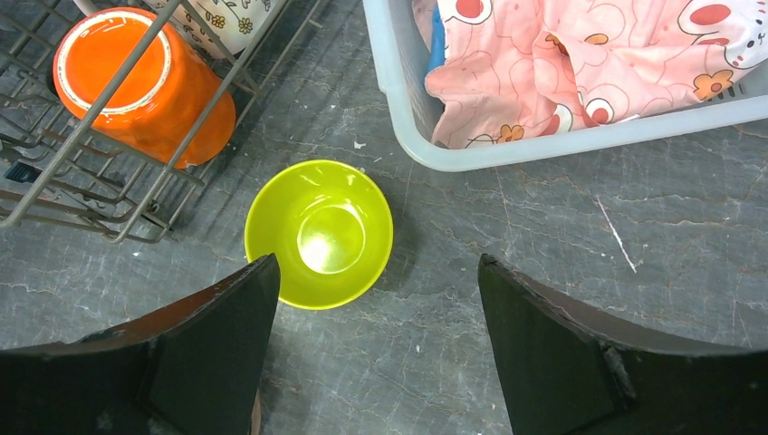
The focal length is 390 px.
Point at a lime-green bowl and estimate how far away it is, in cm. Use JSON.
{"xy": [318, 221], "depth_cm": 33.8}
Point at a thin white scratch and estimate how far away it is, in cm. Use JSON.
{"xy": [617, 237], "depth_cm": 32.1}
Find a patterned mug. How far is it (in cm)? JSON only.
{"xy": [238, 20], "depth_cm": 29.9}
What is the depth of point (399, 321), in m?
0.33
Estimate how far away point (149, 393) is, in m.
0.07
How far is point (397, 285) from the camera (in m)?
0.33
